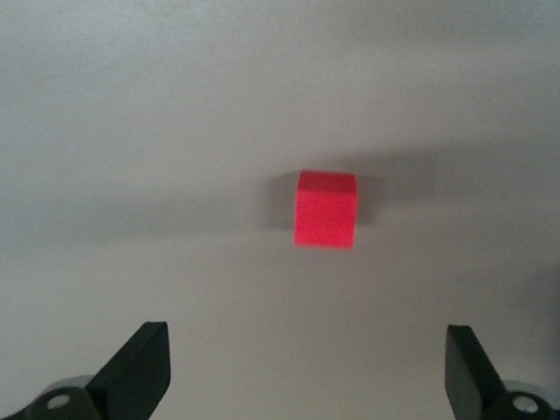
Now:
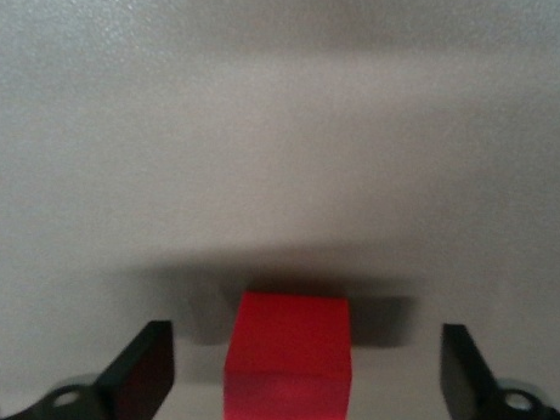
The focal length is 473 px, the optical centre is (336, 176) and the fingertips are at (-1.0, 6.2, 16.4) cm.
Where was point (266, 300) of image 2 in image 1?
[316, 176]
